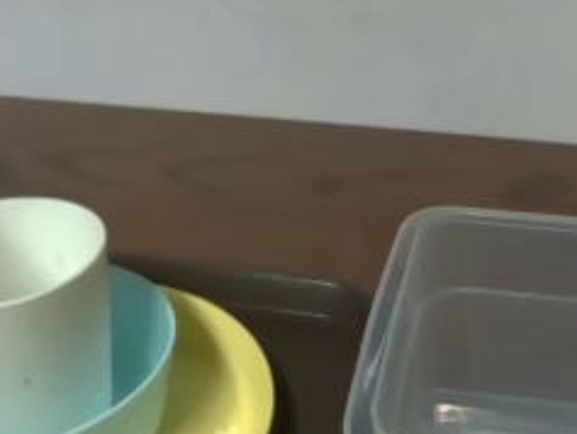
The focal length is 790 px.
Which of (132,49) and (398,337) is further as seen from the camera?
(132,49)

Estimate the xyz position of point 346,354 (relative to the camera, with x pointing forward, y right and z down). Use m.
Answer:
(0.377, 0.029, 0.066)

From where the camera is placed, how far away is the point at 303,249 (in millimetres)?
468

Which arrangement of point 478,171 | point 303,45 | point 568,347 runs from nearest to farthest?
point 568,347, point 478,171, point 303,45

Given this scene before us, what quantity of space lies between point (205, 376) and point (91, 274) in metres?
0.088

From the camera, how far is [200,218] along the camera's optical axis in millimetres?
509

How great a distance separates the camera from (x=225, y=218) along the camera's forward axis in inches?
19.99

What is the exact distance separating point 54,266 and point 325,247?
0.606ft

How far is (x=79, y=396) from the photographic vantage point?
0.999 ft

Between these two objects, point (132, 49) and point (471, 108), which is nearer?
point (471, 108)

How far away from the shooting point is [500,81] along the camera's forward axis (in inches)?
22.53

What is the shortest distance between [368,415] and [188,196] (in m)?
0.348

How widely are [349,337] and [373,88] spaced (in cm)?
26.9

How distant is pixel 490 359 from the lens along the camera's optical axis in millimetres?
319

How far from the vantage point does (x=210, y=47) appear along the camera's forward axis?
24.70 inches

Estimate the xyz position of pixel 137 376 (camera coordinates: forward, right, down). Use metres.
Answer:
(0.332, -0.060, 0.065)

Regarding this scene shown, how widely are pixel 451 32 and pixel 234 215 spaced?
0.210 m

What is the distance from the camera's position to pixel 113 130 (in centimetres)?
63.4

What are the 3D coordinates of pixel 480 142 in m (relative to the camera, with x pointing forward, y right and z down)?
(0.587, 0.147, -0.056)

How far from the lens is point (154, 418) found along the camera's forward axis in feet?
1.038

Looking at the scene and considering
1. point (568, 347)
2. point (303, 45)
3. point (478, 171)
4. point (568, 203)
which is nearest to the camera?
point (568, 347)

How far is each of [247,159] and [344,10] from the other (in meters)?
0.130

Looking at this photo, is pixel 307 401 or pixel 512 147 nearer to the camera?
pixel 307 401
